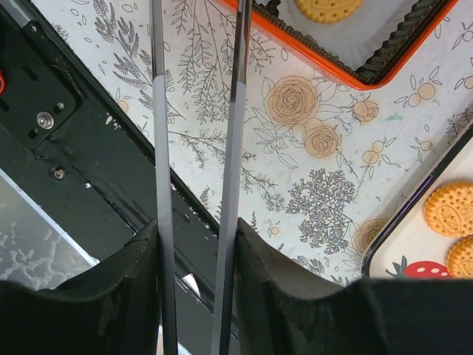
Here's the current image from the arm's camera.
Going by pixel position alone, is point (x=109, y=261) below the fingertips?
yes
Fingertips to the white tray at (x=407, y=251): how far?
~9.2 in
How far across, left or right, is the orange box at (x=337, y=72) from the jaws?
3.2 in to the right
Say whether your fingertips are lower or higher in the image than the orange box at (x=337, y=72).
lower
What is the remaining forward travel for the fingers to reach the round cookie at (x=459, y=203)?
~2.6 in
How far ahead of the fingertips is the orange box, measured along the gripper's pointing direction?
~3.5 in
